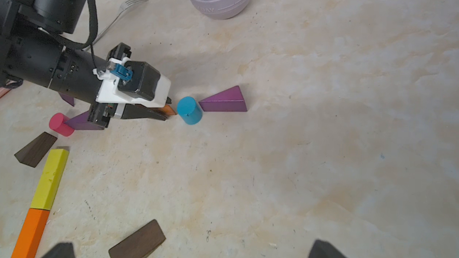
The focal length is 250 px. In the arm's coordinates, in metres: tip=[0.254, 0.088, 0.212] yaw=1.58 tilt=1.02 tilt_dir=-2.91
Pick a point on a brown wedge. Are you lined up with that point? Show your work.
Brown wedge: at (137, 246)
Spot straight below the gripper: (257, 254)
Gap right in the picture ≈ -0.138 m
Gap up in the picture ≈ 0.007 m
Picture right, in the arm's axes = (cos(yaw), sin(yaw)) = (cos(1.58), sin(1.58)) = (-0.009, 1.000)
Picture up, in the arm's axes = (-sin(yaw), cos(yaw)) = (-1.000, -0.009)
Move = gap right × picture right + gap up × picture up = -0.138 × (-0.009, 1.000) + 0.007 × (-1.000, -0.009) = (-0.006, -0.138) m
Goal = tip + move = (0.254, 0.088) + (-0.006, -0.138) = (0.248, -0.050) m
Distance to move = √((-0.006)² + (-0.138)²) = 0.138 m
Lined up (within 0.02 m)? 0.138 ≥ 0.02, so no
